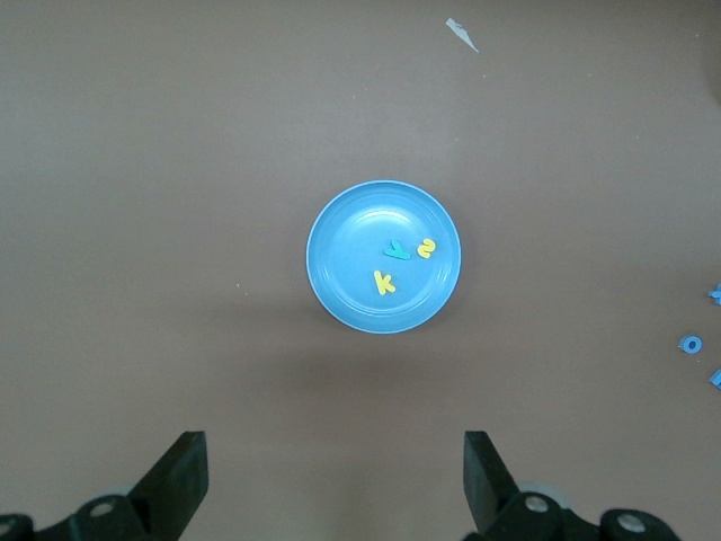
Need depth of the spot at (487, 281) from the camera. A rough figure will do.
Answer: about 23 inches
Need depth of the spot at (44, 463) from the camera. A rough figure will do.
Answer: about 24 inches
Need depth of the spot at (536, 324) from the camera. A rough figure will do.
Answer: about 24 inches
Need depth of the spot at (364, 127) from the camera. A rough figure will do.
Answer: about 22 inches
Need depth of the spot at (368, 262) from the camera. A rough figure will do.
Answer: about 23 inches
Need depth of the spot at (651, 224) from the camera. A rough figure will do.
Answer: about 23 inches
